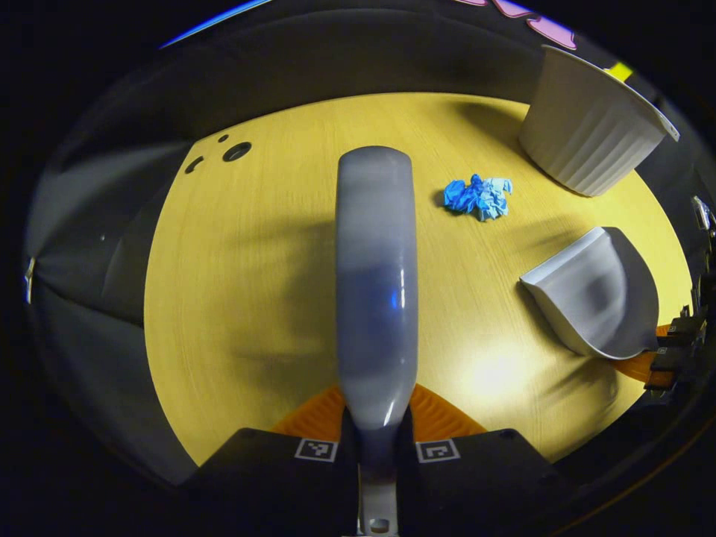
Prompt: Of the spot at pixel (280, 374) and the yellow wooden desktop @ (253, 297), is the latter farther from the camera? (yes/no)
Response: yes

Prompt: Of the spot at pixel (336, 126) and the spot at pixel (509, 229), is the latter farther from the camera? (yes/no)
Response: no

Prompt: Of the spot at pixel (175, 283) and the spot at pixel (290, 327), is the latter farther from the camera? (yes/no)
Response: no

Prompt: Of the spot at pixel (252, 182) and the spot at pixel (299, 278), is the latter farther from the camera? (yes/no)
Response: no

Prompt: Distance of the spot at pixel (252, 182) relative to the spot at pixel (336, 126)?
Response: 16.4 cm

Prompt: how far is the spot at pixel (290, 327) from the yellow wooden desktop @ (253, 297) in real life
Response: 5.3 cm

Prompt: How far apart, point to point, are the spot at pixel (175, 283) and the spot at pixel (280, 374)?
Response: 18.8 cm

